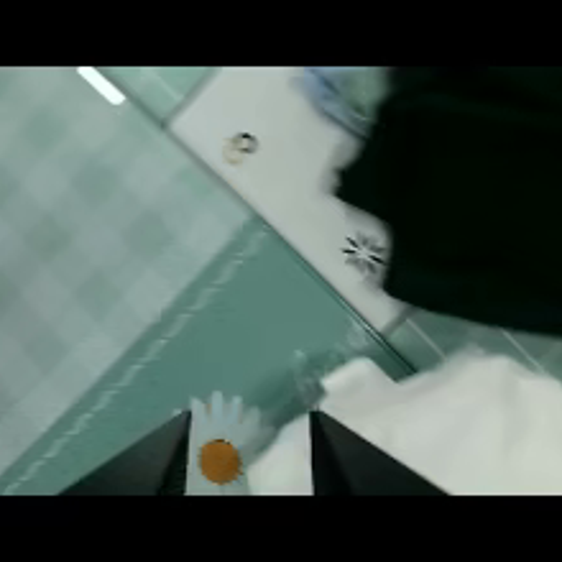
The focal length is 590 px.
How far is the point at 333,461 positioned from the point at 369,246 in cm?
37.7

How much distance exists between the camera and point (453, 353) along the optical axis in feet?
1.642

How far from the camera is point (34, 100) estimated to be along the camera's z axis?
0.595 meters

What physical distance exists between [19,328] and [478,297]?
427 mm

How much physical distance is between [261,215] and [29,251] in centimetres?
23.7

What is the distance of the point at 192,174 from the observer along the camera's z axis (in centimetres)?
56.2

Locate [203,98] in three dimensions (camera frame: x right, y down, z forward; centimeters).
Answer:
(-7.5, -17.6, 57.3)

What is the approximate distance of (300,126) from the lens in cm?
55.6

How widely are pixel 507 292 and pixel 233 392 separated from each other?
9.55 inches

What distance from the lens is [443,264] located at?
491 mm

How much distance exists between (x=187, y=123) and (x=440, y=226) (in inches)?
10.12

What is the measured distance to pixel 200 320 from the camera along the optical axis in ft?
1.765

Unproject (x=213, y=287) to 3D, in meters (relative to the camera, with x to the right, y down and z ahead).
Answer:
(-0.063, 0.006, 0.541)

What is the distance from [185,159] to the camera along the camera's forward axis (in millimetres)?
566

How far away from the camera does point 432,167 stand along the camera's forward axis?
0.498 meters

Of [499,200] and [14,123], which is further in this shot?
[14,123]

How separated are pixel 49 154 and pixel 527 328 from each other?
47.2 cm

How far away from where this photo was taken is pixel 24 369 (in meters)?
0.559

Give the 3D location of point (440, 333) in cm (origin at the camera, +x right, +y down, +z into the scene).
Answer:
(13.6, 4.5, 50.7)
